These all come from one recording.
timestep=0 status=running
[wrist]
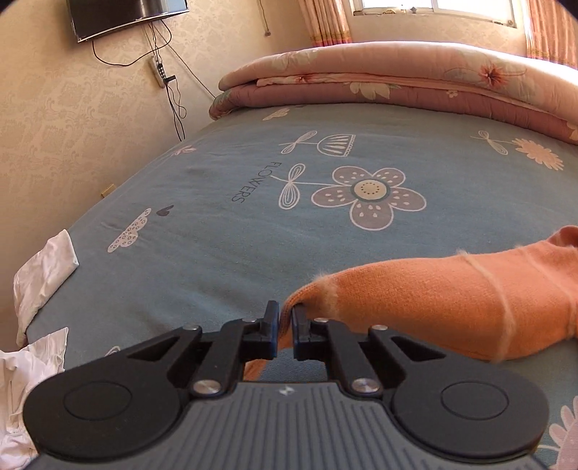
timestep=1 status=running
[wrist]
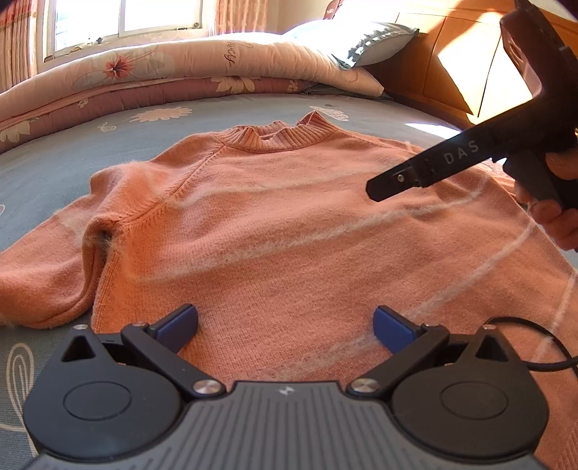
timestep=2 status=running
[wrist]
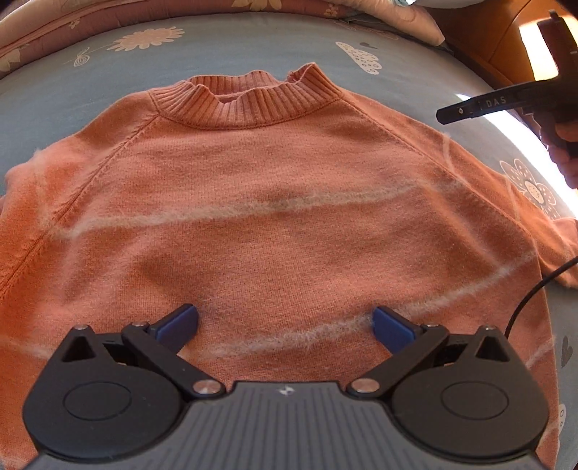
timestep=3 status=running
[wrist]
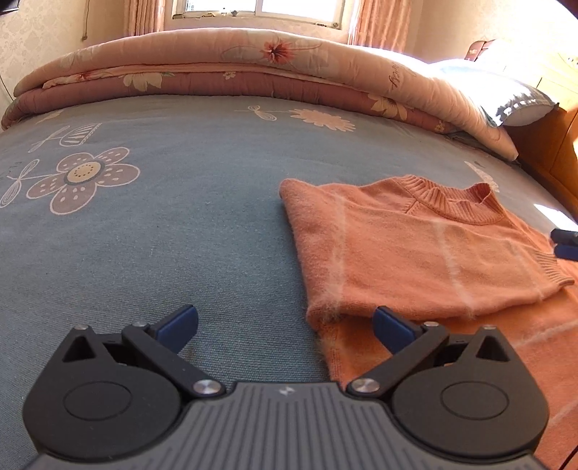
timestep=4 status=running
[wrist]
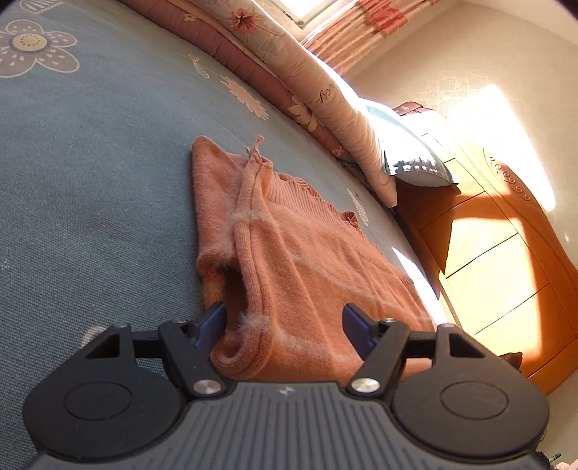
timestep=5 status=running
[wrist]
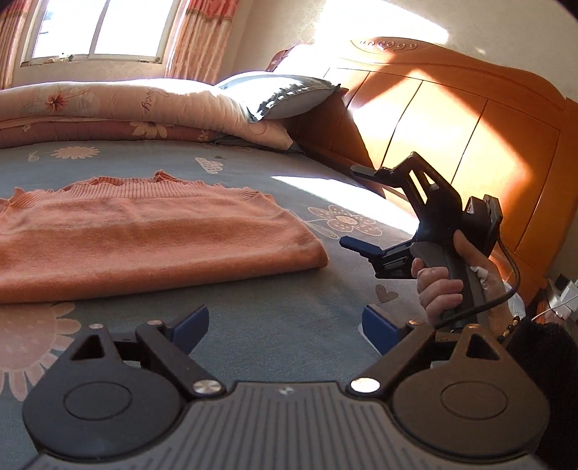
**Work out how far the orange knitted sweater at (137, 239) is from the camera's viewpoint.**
The orange knitted sweater at (137, 239) sits about 28.0 cm away.

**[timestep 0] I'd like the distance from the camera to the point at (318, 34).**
Somewhere near 177.1 cm.

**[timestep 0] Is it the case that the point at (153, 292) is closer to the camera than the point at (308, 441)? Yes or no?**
No.

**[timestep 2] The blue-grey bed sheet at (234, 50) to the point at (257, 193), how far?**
About 29.4 cm apart.

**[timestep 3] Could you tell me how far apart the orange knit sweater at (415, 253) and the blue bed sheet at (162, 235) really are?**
About 22.1 cm.

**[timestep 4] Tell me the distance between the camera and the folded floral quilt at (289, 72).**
Close to 65.2 cm.

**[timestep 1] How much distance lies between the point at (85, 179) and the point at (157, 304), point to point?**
Best guess: 24.6 cm.

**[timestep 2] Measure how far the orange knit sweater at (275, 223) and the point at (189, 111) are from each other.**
About 13.7 cm apart.

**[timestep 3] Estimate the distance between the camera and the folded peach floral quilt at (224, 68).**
60.6 cm, roughly.

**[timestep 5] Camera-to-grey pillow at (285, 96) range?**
About 91.7 cm.

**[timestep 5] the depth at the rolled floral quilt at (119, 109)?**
Around 66.5 cm.

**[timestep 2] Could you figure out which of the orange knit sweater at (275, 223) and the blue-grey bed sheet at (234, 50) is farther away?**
The blue-grey bed sheet, I'd say.

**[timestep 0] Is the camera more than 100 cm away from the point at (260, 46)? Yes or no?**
Yes.

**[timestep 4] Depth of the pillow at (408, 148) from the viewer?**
I'd estimate 98.0 cm.

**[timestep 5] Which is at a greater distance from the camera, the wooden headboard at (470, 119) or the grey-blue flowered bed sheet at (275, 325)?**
My answer is the wooden headboard.

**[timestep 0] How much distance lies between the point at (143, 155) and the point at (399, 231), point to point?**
Estimated: 140.7 cm.

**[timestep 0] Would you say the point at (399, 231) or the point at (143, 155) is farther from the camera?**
It would be the point at (143, 155).

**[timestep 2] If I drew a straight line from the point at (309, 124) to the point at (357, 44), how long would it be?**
approx 36.2 cm

